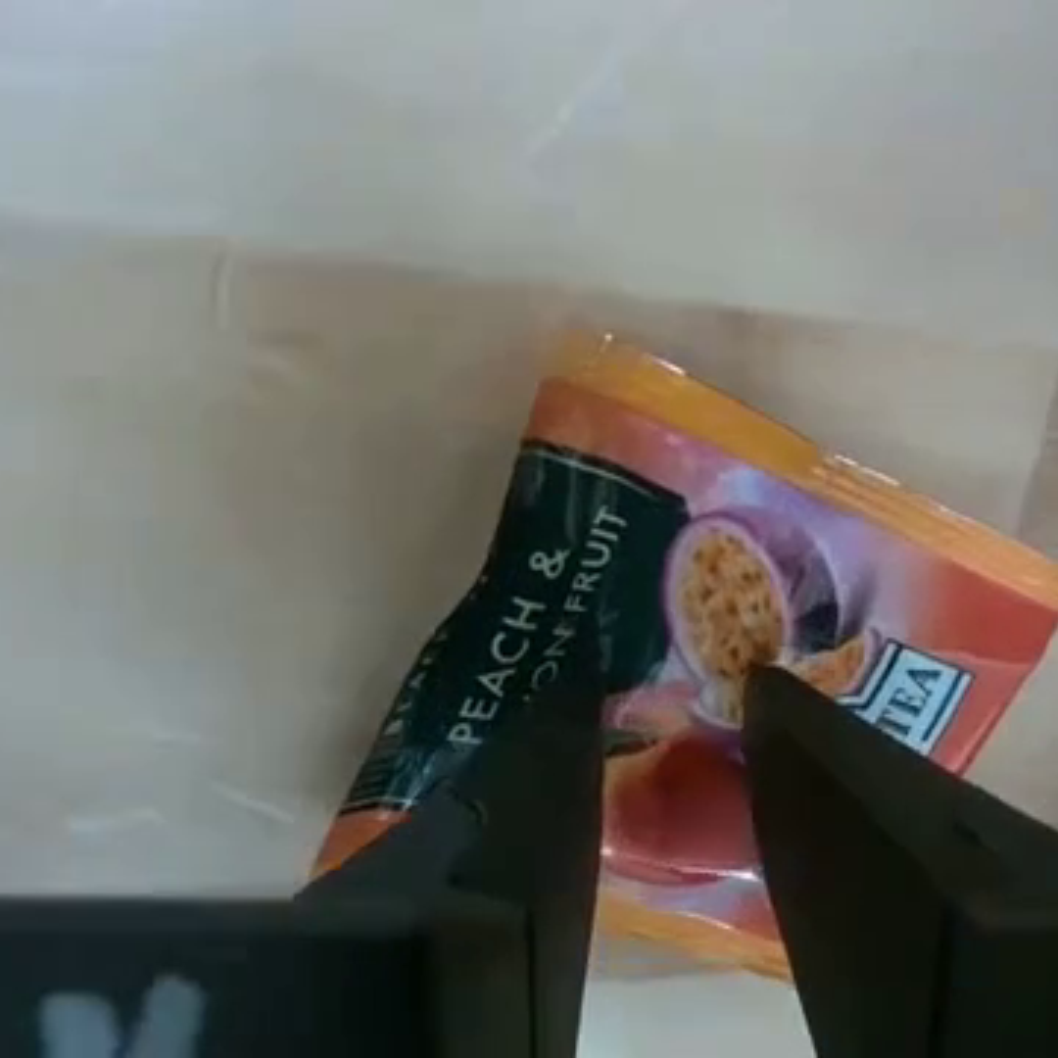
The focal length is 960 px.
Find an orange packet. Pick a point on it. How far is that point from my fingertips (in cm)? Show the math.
Where the fingertips would meet: pixel (673, 699), depth ≈ 10.9 cm
Orange packet: pixel (709, 553), depth ≈ 9.9 cm
Forward = object depth - fingertip depth = 9.9 - 10.9 = -1.0 cm
Right of the fingertips ≈ 0.3 cm
Down from the fingertips ≈ -1.7 cm
Total distance = √(forward² + right² + down²) = √((-1.0)² + 0.3² + (-1.7)²) = 2.0 cm
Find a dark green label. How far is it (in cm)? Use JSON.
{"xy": [553, 621], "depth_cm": 9.9}
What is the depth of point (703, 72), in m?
0.088
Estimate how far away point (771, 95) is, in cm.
9.0
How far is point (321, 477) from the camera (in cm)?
9.1
